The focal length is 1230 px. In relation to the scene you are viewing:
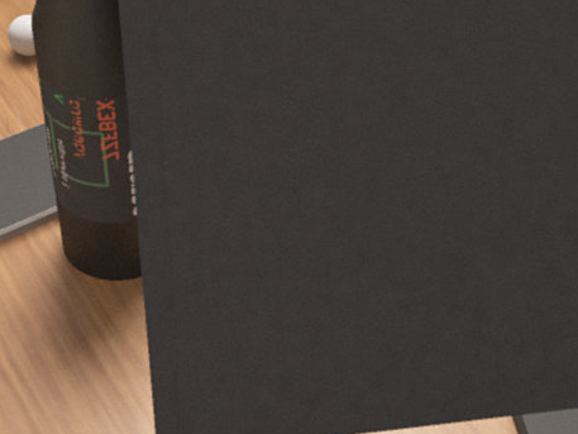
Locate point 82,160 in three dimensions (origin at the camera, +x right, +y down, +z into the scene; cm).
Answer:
(-9.4, -2.6, 56.5)

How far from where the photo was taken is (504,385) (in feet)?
1.43

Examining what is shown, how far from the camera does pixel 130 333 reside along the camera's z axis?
23.40 inches

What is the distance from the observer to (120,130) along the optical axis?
1.816 feet

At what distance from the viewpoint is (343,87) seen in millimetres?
333

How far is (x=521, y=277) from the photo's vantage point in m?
0.40

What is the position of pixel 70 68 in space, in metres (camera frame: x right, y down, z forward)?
(-0.094, -0.064, 0.530)

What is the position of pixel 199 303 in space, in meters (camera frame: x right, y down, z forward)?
(-0.028, 0.026, 0.383)

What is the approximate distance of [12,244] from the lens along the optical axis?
63.6cm

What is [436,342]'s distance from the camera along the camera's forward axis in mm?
414

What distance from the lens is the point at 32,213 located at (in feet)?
2.10

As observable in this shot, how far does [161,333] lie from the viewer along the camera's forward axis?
15.38 inches
